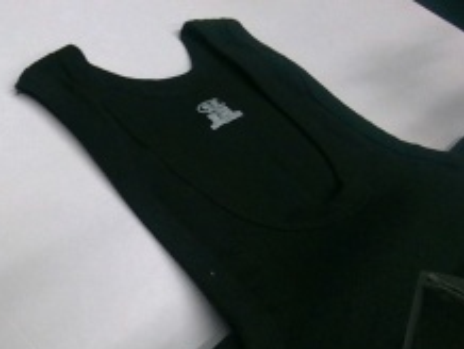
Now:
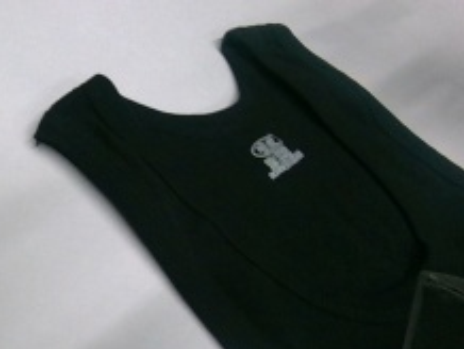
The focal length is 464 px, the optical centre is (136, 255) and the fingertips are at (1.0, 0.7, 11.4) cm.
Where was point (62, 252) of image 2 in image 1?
[33, 167]
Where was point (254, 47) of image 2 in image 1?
[208, 35]
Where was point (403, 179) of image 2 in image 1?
[329, 136]
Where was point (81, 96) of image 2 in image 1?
[55, 60]
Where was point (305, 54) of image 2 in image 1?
[252, 41]
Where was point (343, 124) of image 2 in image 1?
[281, 94]
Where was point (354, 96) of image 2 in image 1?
[292, 74]
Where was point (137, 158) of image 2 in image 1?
[98, 106]
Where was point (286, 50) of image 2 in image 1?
[236, 38]
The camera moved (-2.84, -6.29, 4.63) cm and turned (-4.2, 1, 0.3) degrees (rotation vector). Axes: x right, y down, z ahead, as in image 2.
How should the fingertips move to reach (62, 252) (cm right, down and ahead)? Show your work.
Match in image 1: (33, 167)
Lens distortion: small
Without the rotation = (33, 167) rotated by (4.2, -1, -0.3) degrees = (22, 131)
Shift in y = 131 - 252 = -121 px
Pixels from centre = 131 - 255 = -124 px
Depth = (focal length * move down - pixels from centre * move ahead) / shift = (464 * (-6.29) - (-124) * 4.63) / (-121) = (-2918.56 - (-574.12)) / (-121) = -2344.44 / (-121) = 19.4 cm
Right of the camera = (x - centre x) * depth / focal length = (62 - 136) * 19.4 / 464 = -3.1 cm
Down from the camera = (y - centre y) * depth / focal length = (252 - 255) * 19.4 / 464 = -0.1 cm
From the fingertips = (right, down, depth) - fingertips = (-3.1, -0.1, 19.4) - (1.0, 0.7, 11.4) = (-4.1, -0.8, 8.0) cm
Would the fingertips close on that exact spot? no
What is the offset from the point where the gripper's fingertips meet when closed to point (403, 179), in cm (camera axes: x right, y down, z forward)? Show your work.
Match in image 1: (329, 136)
Lens distortion: small
Without the rotation = (329, 136) rotated by (4.2, -1, -0.3) degrees = (323, 99)
Shift in x = 323 - 403 = -80 px
Pixels from centre = 323 - 136 = 187 px
Depth = (focal length * move right - pixels from centre * move ahead) / shift = (464 * (-2.84) - 187 * 4.63) / (-80) = (-1317.76 - 865.81) / (-80) = -2183.57 / (-80) = 27.3 cm
Right of the camera = (x - centre x) * depth / focal length = (403 - 136) * 27.3 / 464 = 15.7 cm
Down from the camera = (y - centre y) * depth / focal length = (179 - 255) * 27.3 / 464 = -4.5 cm
From the fingertips = (right, down, depth) - fingertips = (15.7, -4.5, 27.3) - (1.0, 0.7, 11.4) = (14.7, -5.2, 15.9) cm
Would the fingertips close on that exact spot? no
